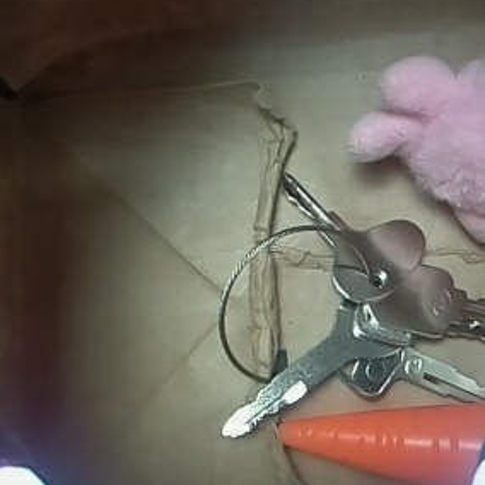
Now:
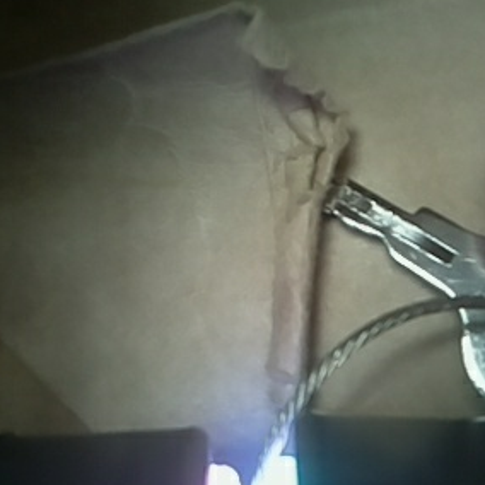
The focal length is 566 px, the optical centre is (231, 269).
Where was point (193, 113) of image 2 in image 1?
[228, 117]
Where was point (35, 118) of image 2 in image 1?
[152, 111]
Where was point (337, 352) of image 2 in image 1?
[281, 223]
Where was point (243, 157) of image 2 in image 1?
[248, 139]
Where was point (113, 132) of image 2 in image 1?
[190, 122]
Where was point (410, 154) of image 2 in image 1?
[318, 144]
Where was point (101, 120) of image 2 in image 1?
[185, 115]
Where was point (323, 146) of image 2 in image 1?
[283, 139]
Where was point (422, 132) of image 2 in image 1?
[324, 135]
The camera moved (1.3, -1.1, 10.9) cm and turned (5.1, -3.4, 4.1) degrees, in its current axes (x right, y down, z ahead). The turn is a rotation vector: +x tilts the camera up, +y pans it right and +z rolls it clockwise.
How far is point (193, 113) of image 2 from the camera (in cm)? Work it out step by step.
Same point in image 1: (228, 117)
Lens distortion: small
With the camera's turn undone = (228, 117) rotated by (-5.1, 3.4, -4.1) degrees = (252, 169)
Disparity in x = 252 - 193 = 59 px
Pixels from centre = 252 - 231 = 21 px
Depth = (focal length * move right - pixels from centre * move ahead) / disparity = (566 * 1.3 - 21 * 10.9) / 59 = (735.8 - 228.9) / 59 = 506.9 / 59 = 8.6 cm
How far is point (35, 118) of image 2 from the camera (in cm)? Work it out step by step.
Same point in image 1: (152, 111)
Lens distortion: small
With the camera's turn undone = (152, 111) rotated by (-5.1, 3.4, -4.1) degrees = (178, 170)
Disparity in x = 178 - 35 = 143 px
Pixels from centre = 178 - 231 = -53 px
Depth = (focal length * move right - pixels from centre * move ahead) / disparity = (566 * 1.3 - (-53) * 10.9) / 143 = (735.8 - (-577.7)) / 143 = 1313.5 / 143 = 9.2 cm
